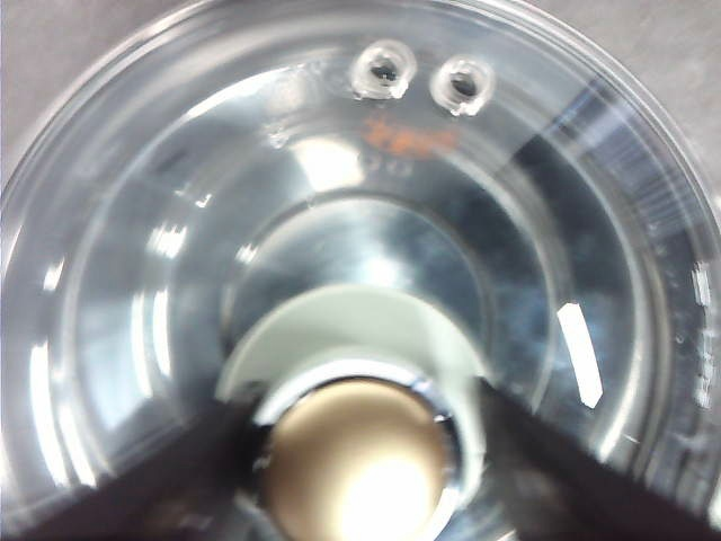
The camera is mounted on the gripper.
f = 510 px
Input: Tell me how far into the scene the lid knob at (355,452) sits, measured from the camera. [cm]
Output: Estimated at 10.3 centimeters.
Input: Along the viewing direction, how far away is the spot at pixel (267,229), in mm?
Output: Roughly 246 millimeters from the viewpoint.
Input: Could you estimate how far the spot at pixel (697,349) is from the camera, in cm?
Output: Roughly 17.0 centimeters from the viewpoint.
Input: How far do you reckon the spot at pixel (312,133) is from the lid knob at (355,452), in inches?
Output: About 5.2 inches, straight-line.
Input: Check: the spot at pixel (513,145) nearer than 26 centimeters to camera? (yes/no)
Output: Yes.
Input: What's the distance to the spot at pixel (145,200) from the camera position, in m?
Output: I'd estimate 0.185 meters.
